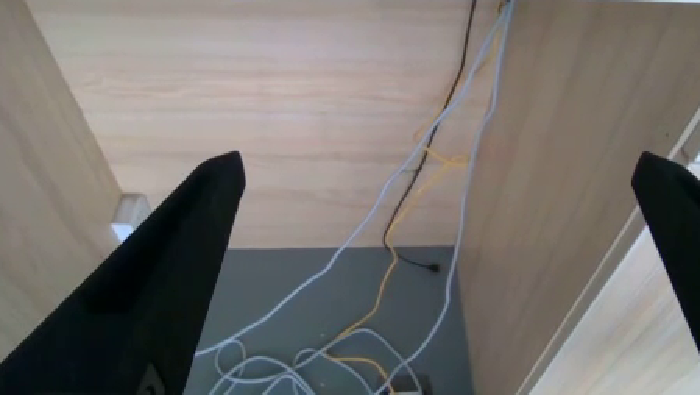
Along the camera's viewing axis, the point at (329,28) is 82.6 cm out.
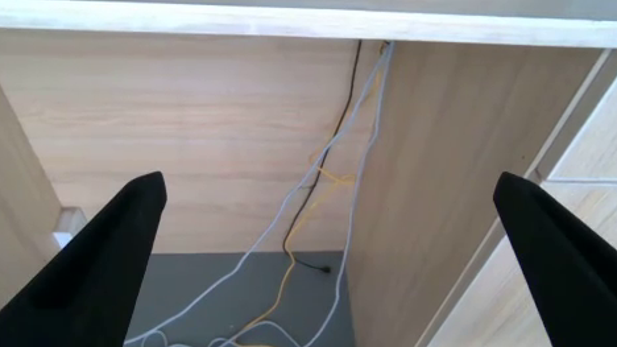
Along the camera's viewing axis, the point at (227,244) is 119.4 cm out.
